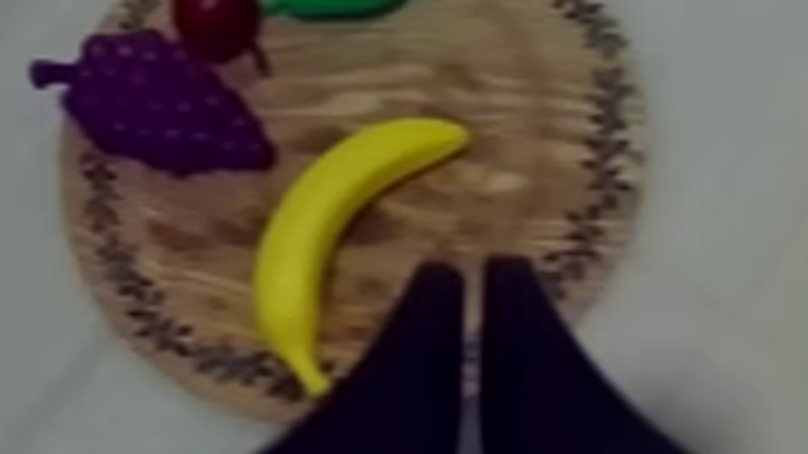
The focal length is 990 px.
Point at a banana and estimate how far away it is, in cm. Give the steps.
Location: (397, 147)
Opposite edges: (273, 348), (403, 120)
Size in pixels = √((403 - 273)² + (348 - 120)²) = 262 px
Actual size ≈ 12.4 cm
Distance from the camera = focal length · actual size / size in pixels = 990 · 12.4 / 262 = 46.9 cm
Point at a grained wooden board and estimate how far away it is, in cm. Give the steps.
Location: (496, 54)
Opposite edges: (69, 232), (620, 32)
Size in pixels = √((620 - 69)² + (232 - 32)²) = 586 px
Actual size ≈ 30.6 cm
Distance from the camera = focal length · actual size / size in pixels = 990 · 30.6 / 586 = 51.7 cm
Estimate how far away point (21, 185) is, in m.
0.49
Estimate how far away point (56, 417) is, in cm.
43.6
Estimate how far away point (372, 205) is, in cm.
48.0
